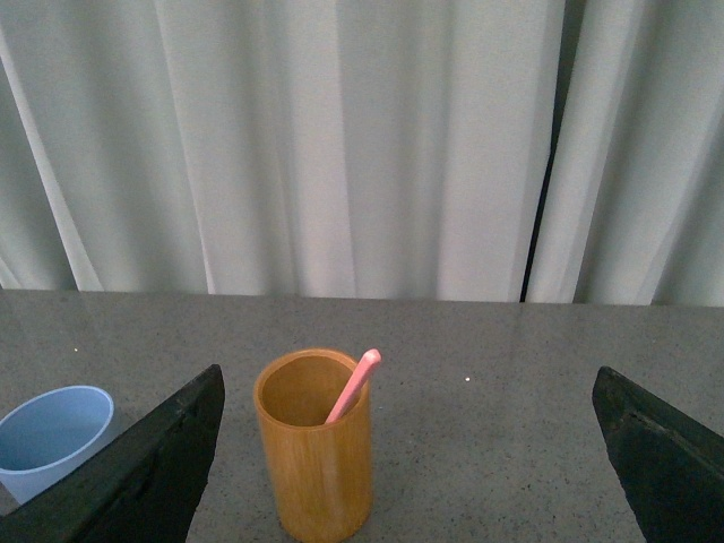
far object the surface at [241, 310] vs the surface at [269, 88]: The surface at [241, 310].
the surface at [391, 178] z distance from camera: 57.4 cm.
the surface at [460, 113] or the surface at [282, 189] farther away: The surface at [282, 189].
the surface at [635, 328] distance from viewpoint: 58.2 cm.
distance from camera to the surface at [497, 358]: 53.4 cm.
